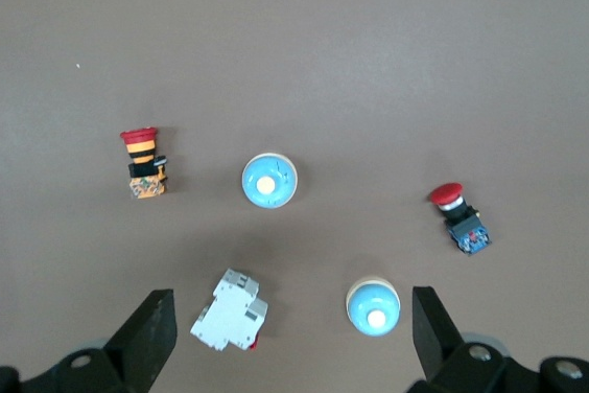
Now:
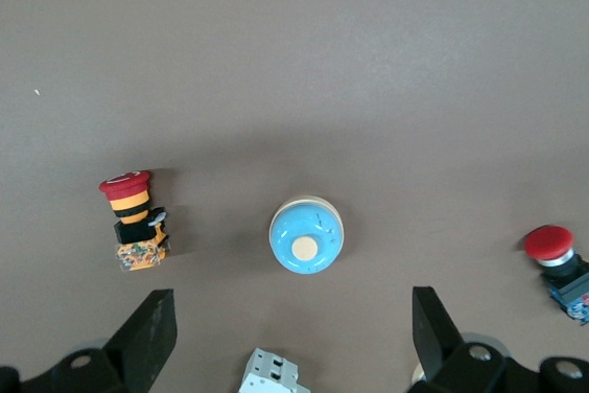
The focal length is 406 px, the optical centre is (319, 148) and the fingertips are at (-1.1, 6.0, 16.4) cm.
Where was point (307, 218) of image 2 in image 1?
[269, 166]
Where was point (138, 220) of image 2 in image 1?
[146, 160]
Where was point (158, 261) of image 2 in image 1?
[158, 193]
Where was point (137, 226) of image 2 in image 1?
[145, 165]
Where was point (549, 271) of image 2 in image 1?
[447, 214]
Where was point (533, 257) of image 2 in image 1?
[436, 204]
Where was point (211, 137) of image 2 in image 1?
[204, 105]
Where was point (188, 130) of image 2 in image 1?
[187, 99]
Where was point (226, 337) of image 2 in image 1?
[205, 257]
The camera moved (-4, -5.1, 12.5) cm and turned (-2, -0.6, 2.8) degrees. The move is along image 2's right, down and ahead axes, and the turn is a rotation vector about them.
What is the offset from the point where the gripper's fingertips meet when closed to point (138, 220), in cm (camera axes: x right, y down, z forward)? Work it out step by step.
In image 1: (146, 160)
Lens distortion: small
Corrected for the turn = (146, 160) rotated by (2, 0.6, -2.8) degrees = (152, 154)
Disparity in y = 154 - 220 = -66 px
Pixels from centre = 154 - 148 = 6 px
Depth = (focal length × move down - pixels from centre × move ahead) / disparity = (406 × (-5.1) - 6 × 12.5) / (-66) = (-2070.6 - 75) / (-66) = -2145.6 / (-66) = 32.5 cm
Right of the camera ≈ -14.6 cm
Down from the camera ≈ 5.8 cm
Offset = (right, down, depth) - fingertips = (-14.6, 5.8, 32.5) - (-1.1, 6.0, 16.4) = (-13.5, -0.2, 16.1) cm
Between the fingers? no
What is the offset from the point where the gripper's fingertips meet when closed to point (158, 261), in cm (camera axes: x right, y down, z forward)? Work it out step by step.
In image 1: (158, 193)
Lens distortion: small
Corrected for the turn = (158, 193) rotated by (2, 0.6, -2.8) degrees = (165, 186)
Disparity in y = 186 - 261 = -75 px
Pixels from centre = 186 - 148 = 38 px
Depth = (focal length × move down - pixels from centre × move ahead) / disparity = (406 × (-5.1) - 38 × 12.5) / (-75) = (-2070.6 - 475) / (-75) = -2545.6 / (-75) = 33.9 cm
Right of the camera ≈ -13.6 cm
Down from the camera ≈ 9.6 cm
Offset = (right, down, depth) - fingertips = (-13.6, 9.6, 33.9) - (-1.1, 6.0, 16.4) = (-12.5, 3.6, 17.5) cm
Between the fingers? no
